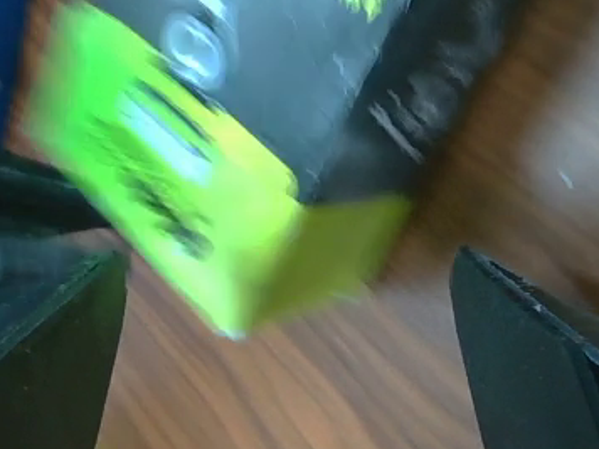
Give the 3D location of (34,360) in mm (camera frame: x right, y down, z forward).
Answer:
(-39, 20, 98)

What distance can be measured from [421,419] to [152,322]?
0.477 feet

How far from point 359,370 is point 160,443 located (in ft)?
0.443

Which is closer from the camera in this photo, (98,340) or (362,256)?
(98,340)

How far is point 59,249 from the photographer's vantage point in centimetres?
19.6

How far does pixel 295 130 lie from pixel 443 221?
0.199ft

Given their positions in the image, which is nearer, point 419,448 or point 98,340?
point 98,340

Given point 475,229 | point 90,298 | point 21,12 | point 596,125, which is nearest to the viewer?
point 90,298

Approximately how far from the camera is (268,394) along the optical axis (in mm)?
250

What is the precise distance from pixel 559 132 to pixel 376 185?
0.046m

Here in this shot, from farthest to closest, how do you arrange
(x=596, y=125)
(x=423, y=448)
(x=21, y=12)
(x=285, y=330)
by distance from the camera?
(x=21, y=12), (x=285, y=330), (x=423, y=448), (x=596, y=125)

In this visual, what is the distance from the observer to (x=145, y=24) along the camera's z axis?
6.78 inches

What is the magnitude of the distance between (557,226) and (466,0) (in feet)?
0.197

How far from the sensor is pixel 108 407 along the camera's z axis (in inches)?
13.43

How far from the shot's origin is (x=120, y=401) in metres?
0.331

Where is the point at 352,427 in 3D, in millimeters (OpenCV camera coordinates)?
(17, 67, 221)

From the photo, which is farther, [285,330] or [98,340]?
[285,330]

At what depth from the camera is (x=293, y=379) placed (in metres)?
0.239

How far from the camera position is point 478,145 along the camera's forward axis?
17.6cm

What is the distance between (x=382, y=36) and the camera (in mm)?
131

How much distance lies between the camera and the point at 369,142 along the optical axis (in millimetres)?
152

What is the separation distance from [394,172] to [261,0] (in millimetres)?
54

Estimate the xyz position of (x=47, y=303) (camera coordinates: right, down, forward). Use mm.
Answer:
(-42, 13, 109)
